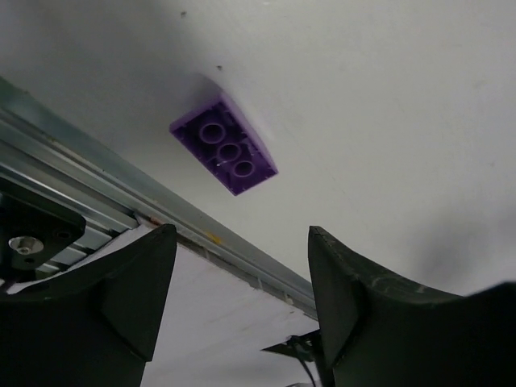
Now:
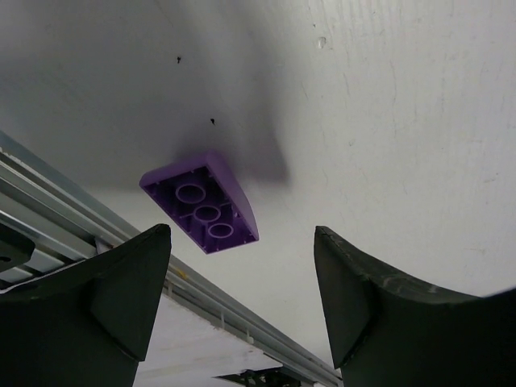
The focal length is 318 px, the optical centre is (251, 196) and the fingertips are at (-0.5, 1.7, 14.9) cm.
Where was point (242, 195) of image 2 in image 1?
[256, 134]
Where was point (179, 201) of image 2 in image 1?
[204, 144]
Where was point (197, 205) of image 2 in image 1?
[220, 144]
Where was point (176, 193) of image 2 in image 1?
[201, 135]
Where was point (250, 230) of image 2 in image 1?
[269, 164]
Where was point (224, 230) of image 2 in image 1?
[246, 168]
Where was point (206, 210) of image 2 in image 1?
[228, 148]
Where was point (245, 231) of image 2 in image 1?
[265, 166]
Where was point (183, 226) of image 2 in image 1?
[211, 169]
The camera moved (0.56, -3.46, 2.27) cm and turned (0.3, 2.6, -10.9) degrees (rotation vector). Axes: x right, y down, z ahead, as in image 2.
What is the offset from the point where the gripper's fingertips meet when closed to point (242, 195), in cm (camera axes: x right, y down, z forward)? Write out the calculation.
Same point in image 1: (256, 134)
Lens distortion: small
Corrected for the turn = (256, 134) rotated by (-0.3, -2.6, 10.9) degrees = (253, 136)
Disparity in y = 136 - 195 = -59 px
Pixels from centre = 136 - 196 = -60 px
Depth = (focal length × move down - pixels from centre × move ahead) / disparity = (318 × (-3.46) - (-60) × 2.27) / (-59) = (-1100.28 - (-136.2)) / (-59) = -964.08 / (-59) = 16.3 cm
Right of the camera = (x - centre x) × depth / focal length = (242 - 251) × 16.3 / 318 = -0.5 cm
Down from the camera = (y - centre y) × depth / focal length = (195 - 196) × 16.3 / 318 = -0.1 cm
Offset = (right, down, depth) - fingertips = (-0.5, -0.1, 16.3) - (-0.5, 1.7, 14.9) = (0.0, -1.8, 1.4) cm
Between the fingers? no
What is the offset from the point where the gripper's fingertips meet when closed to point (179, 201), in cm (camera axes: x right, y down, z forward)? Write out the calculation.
Same point in image 1: (204, 144)
Lens distortion: small
Corrected for the turn = (204, 144) rotated by (-0.3, -2.6, 10.9) degrees = (200, 136)
Disparity in y = 136 - 201 = -65 px
Pixels from centre = 136 - 196 = -60 px
Depth = (focal length × move down - pixels from centre × move ahead) / disparity = (318 × (-3.46) - (-60) × 2.27) / (-65) = (-1100.28 - (-136.2)) / (-65) = -964.08 / (-65) = 14.8 cm
Right of the camera = (x - centre x) × depth / focal length = (179 - 251) × 14.8 / 318 = -3.4 cm
Down from the camera = (y - centre y) × depth / focal length = (201 - 196) × 14.8 / 318 = 0.2 cm
Offset = (right, down, depth) - fingertips = (-3.4, 0.2, 14.8) - (-0.5, 1.7, 14.9) = (-2.9, -1.5, -0.1) cm
Between the fingers? maybe
